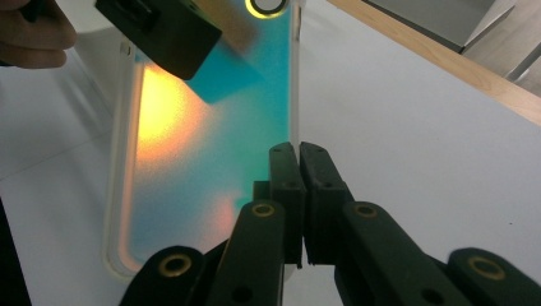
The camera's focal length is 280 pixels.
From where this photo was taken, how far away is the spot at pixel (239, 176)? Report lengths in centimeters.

10.6 centimeters

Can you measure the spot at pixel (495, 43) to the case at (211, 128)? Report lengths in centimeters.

217.6 centimeters

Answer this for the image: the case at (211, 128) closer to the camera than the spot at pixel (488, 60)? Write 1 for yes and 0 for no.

1

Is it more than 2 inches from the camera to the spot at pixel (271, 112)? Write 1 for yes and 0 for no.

1

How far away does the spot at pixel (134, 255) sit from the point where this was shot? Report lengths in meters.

0.100 meters

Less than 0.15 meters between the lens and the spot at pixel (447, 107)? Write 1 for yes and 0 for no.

0

